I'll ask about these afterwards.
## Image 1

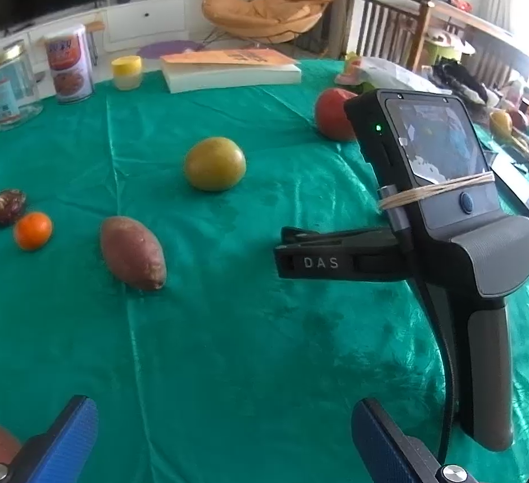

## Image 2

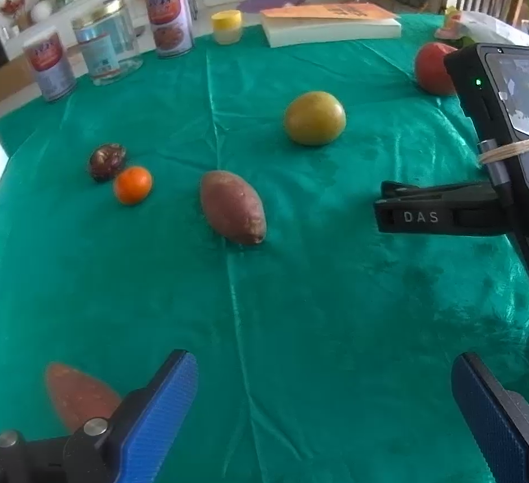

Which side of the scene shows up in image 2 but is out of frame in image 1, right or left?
left
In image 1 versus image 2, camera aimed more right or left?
right
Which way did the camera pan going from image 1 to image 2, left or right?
left
